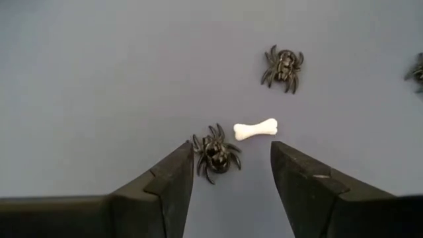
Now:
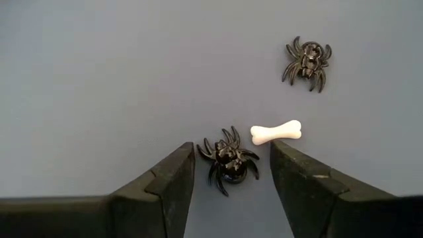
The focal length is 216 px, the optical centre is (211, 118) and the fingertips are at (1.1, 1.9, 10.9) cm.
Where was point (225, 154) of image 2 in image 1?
[211, 148]
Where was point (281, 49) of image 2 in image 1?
[261, 57]
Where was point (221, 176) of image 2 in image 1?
[207, 166]
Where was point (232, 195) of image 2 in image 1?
[218, 183]
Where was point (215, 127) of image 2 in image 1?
[202, 124]
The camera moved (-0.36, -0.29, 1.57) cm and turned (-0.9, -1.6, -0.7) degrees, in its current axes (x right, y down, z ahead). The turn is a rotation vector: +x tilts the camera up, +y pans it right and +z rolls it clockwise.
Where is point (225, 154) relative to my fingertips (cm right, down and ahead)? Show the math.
In image 1: (211, 148)
Lens distortion: small
Corrected for the turn = (211, 148) rotated by (0.9, 1.6, 0.7) degrees = (217, 145)
Shift in y = 145 - 154 = -9 px, too small to triangulate
Depth by eye ~ 10.7 cm
Right of the camera = (x - centre x) * depth / focal length = (225 - 211) * 10.7 / 216 = 0.7 cm
Down from the camera = (y - centre y) * depth / focal length = (154 - 118) * 10.7 / 216 = 1.8 cm
From the fingertips = (right, down, depth) - fingertips = (0.7, 1.8, 10.7) - (1.1, 1.9, 10.9) = (-0.4, -0.1, -0.2) cm
Would closing now pinch that exact spot? yes
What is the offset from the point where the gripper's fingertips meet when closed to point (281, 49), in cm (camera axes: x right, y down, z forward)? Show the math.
In image 1: (261, 57)
Lens distortion: small
Corrected for the turn = (261, 57) rotated by (0.9, 1.6, 0.7) degrees = (268, 54)
Shift in x = 268 - 281 = -13 px
Pixels from centre = 268 - 211 = 57 px
Depth = (focal length * move right - pixels from centre * move ahead) / shift = (216 * (-0.36) - 57 * 1.57) / (-13) = (-77.76 - 89.49) / (-13) = -167.25 / (-13) = 12.9 cm
Right of the camera = (x - centre x) * depth / focal length = (281 - 211) * 12.9 / 216 = 4.2 cm
Down from the camera = (y - centre y) * depth / focal length = (49 - 118) * 12.9 / 216 = -4.1 cm
From the fingertips = (right, down, depth) - fingertips = (4.2, -4.1, 12.9) - (1.1, 1.9, 10.9) = (3.1, -6.0, 2.0) cm
Would closing now pinch that exact spot? no
